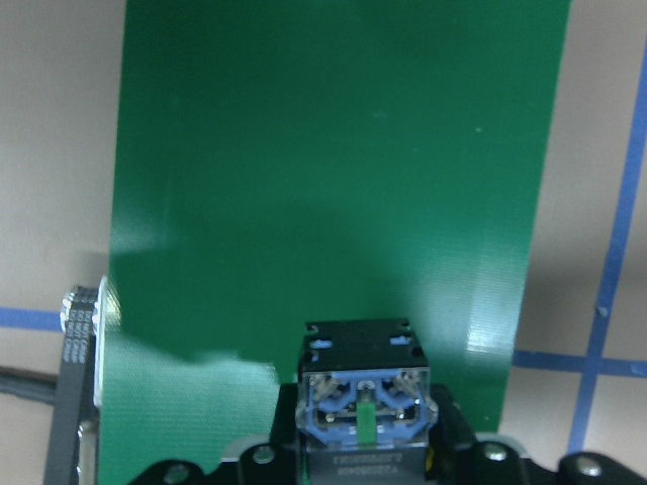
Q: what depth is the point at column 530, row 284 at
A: about 0.254 m
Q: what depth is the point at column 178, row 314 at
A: about 0.166 m
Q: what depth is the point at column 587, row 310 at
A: about 0.260 m
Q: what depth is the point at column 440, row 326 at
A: about 0.174 m
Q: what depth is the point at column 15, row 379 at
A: about 0.227 m
